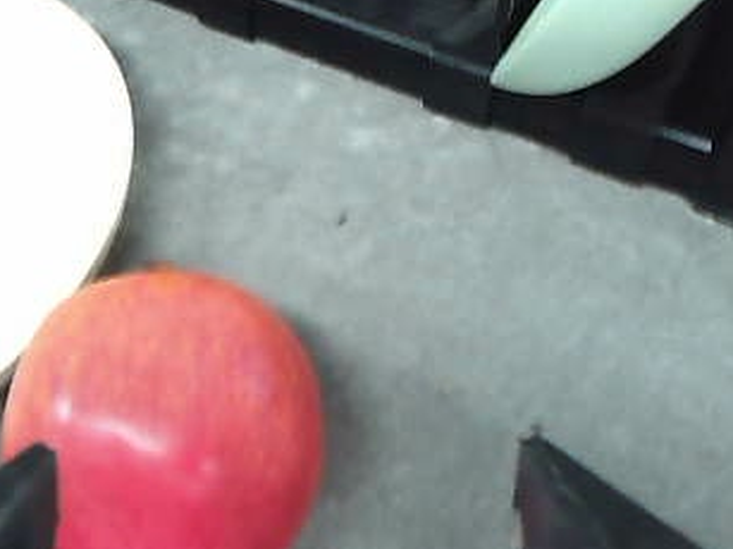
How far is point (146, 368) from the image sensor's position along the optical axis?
23.5 cm

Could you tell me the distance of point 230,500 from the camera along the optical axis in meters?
0.235

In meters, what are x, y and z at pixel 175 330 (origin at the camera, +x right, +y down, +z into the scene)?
(-0.043, 0.013, 0.241)

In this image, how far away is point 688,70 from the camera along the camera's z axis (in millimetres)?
318

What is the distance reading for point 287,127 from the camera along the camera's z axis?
0.363 meters

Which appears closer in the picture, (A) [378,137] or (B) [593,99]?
(B) [593,99]

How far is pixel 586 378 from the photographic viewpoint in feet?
1.000

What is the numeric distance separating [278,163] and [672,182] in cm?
12.3

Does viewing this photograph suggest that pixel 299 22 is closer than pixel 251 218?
No

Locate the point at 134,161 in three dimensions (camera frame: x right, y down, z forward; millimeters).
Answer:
(-79, -39, 361)

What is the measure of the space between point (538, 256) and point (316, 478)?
108 mm

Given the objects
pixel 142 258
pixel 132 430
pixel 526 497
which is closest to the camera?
pixel 526 497

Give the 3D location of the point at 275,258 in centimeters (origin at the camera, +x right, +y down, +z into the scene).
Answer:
(-2.8, -0.5, 33.5)

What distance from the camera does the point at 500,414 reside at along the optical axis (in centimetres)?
30.2

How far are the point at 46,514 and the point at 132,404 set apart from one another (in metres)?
0.114

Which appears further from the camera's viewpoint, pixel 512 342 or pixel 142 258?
pixel 142 258

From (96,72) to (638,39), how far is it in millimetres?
181

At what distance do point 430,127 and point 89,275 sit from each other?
0.122 meters

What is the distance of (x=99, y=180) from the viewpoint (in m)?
0.339

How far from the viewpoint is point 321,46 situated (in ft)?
1.217

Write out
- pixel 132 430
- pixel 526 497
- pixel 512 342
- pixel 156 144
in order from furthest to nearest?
pixel 156 144 → pixel 512 342 → pixel 132 430 → pixel 526 497

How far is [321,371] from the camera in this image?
12.31 inches

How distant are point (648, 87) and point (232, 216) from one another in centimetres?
13.2
